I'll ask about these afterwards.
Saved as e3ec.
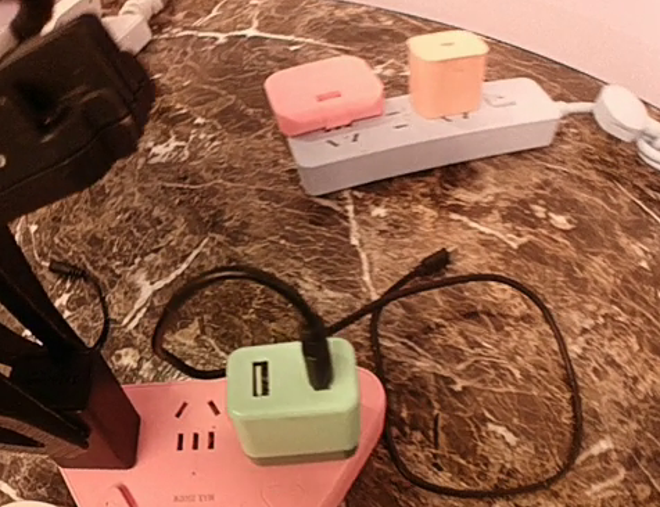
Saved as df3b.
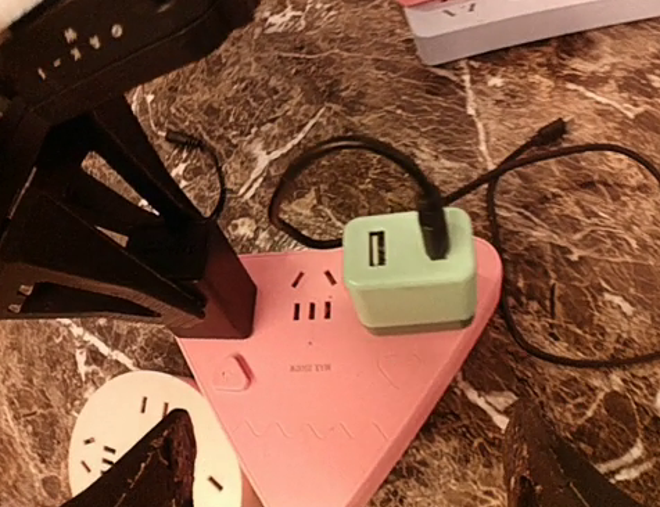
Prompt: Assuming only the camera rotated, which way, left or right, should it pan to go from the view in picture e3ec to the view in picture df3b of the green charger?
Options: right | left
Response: left

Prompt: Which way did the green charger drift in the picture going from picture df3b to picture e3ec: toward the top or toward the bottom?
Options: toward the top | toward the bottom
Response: toward the bottom

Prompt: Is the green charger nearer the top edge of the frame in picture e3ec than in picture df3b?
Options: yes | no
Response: no

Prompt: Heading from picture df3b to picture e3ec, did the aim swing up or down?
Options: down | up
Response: up

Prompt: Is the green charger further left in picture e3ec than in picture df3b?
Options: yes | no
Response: yes

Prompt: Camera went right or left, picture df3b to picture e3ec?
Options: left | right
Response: right

